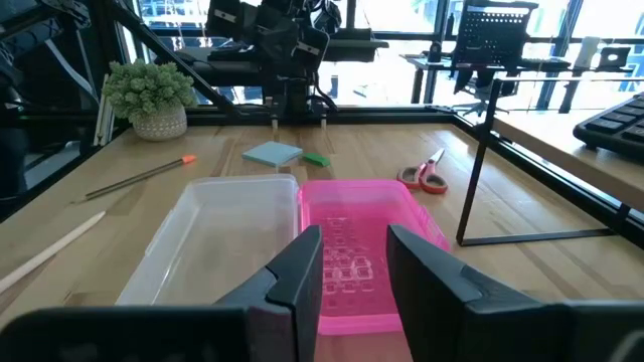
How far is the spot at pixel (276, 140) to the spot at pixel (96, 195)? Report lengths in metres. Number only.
0.310

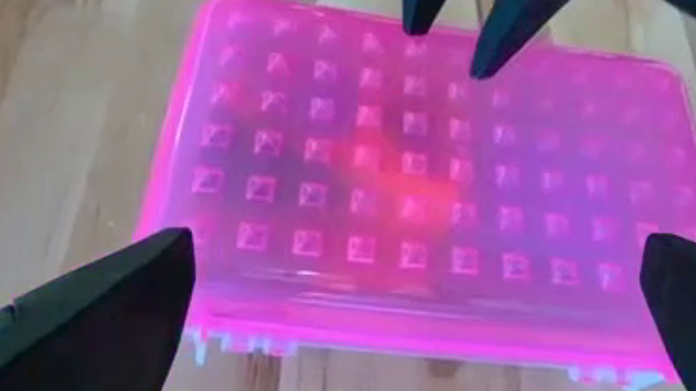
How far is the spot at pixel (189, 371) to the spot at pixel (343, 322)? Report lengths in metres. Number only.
0.076

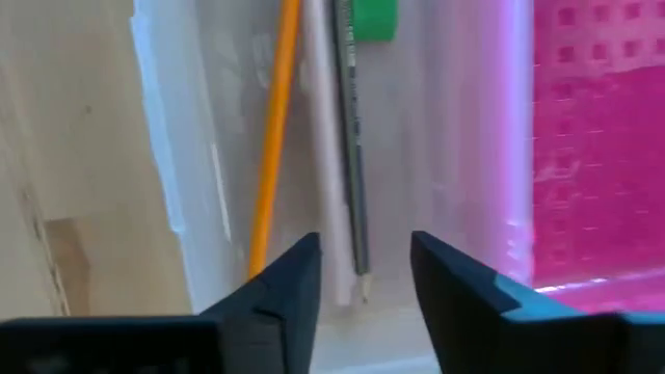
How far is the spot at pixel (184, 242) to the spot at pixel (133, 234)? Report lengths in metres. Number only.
0.023

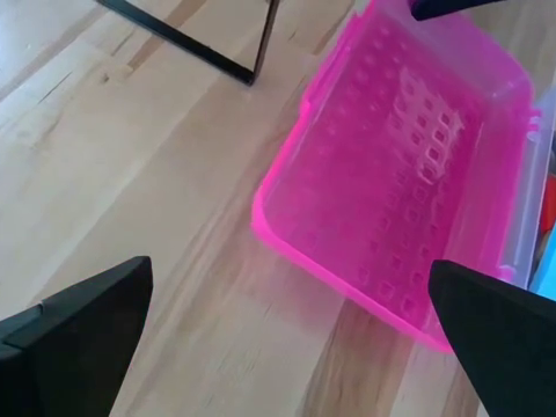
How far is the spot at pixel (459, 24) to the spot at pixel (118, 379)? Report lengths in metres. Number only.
0.304

